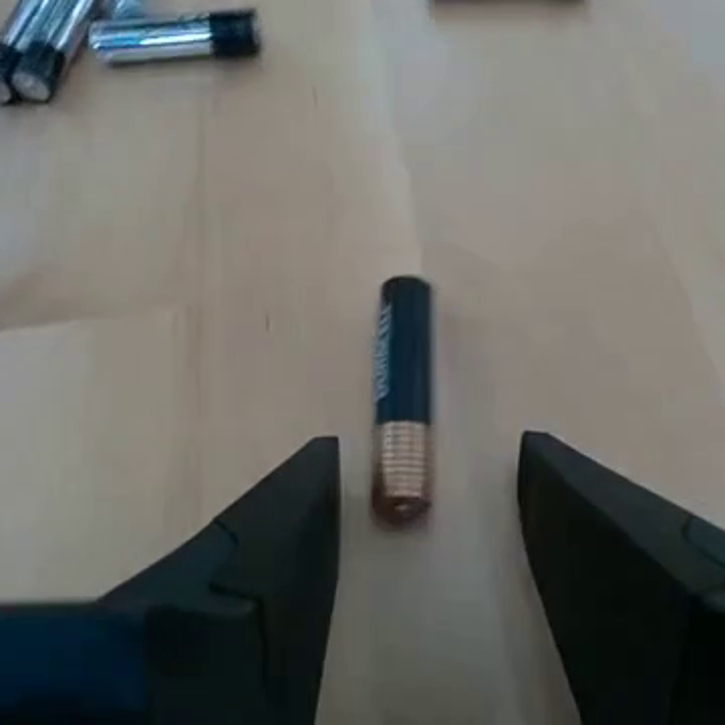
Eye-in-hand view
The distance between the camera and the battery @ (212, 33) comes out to 16.2 centimetres.
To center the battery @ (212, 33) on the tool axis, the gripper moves 4.9 centimetres to the left and 7.5 centimetres up.
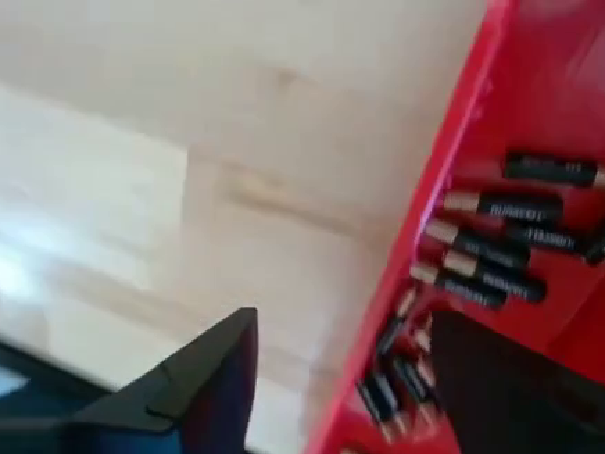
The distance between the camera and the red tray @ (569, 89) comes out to 15.7 centimetres.
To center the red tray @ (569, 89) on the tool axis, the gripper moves 8.0 centimetres to the right and 5.3 centimetres up.
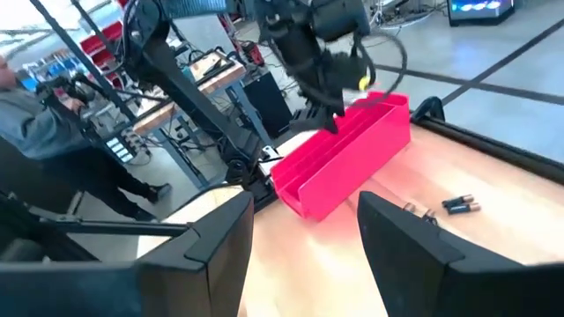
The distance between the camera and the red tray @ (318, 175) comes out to 49.0 centimetres.
